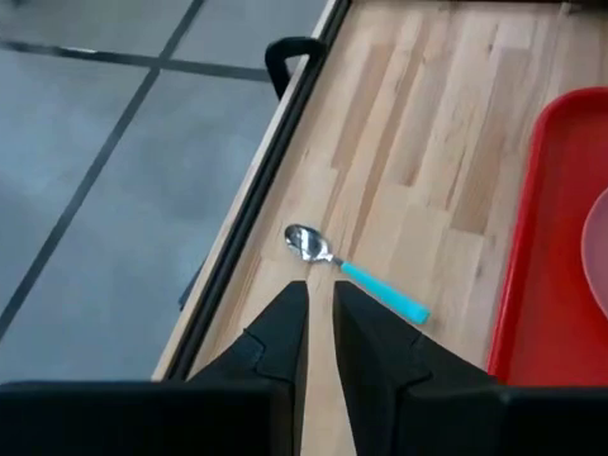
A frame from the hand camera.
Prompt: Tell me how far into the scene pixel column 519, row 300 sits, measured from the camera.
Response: Its depth is about 43.3 cm.

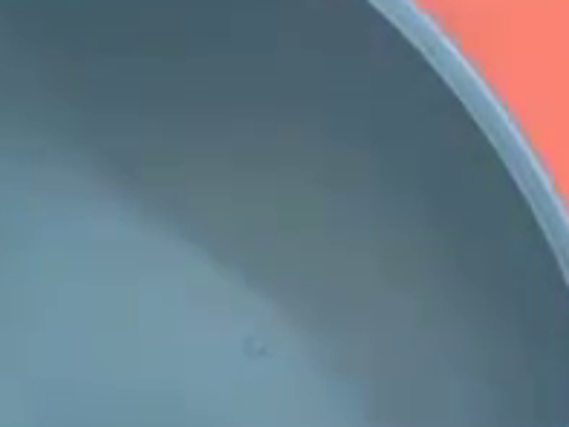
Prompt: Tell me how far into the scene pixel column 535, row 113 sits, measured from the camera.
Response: Its depth is about 15.8 cm.

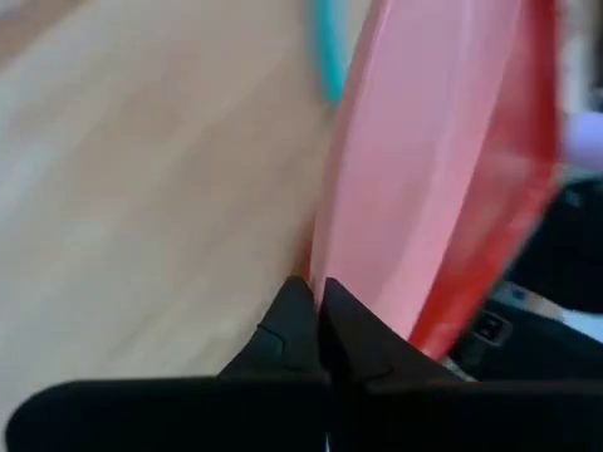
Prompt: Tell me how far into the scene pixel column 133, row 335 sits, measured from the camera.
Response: Its depth is about 25.8 cm.

